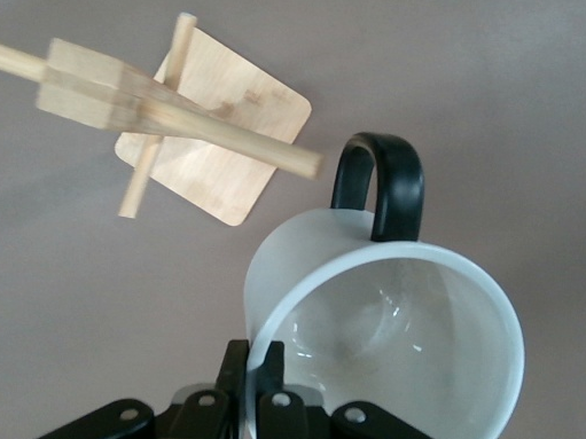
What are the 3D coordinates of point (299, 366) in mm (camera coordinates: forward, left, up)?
(220, -3, -72)

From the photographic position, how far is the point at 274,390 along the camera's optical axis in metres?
0.124

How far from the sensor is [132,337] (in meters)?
0.517

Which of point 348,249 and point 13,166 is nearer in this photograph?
point 348,249

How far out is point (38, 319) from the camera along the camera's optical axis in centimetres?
51.0

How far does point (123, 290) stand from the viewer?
0.509m

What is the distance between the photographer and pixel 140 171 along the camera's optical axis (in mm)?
263

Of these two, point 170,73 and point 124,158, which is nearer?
point 170,73

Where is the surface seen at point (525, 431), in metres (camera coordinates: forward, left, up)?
(0.556, -0.287, -0.262)

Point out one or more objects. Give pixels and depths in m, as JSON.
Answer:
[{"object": "cup", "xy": [392, 336], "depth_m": 0.217}, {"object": "rack", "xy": [174, 118], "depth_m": 0.176}]

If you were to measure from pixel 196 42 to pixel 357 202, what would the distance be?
0.344 metres

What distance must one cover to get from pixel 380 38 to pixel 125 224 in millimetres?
347

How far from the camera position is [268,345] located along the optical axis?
0.465 ft

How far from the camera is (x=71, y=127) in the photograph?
0.479 metres

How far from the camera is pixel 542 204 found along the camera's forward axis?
1.680ft

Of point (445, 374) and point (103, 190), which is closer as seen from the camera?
point (445, 374)

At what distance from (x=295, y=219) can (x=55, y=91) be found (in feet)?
0.357

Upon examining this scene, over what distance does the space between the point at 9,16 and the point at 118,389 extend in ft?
1.426
